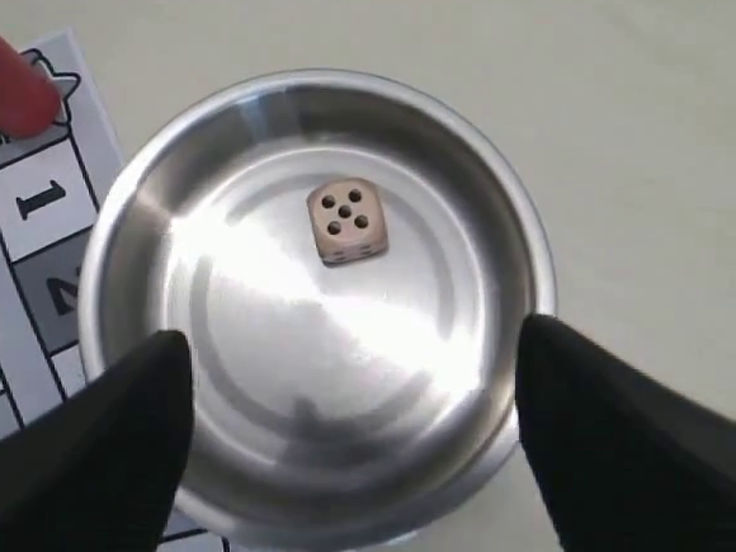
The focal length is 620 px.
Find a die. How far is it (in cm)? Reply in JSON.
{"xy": [345, 208], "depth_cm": 25.8}
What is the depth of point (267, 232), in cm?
28.4
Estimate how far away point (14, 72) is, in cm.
27.0
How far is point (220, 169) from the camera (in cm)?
28.5
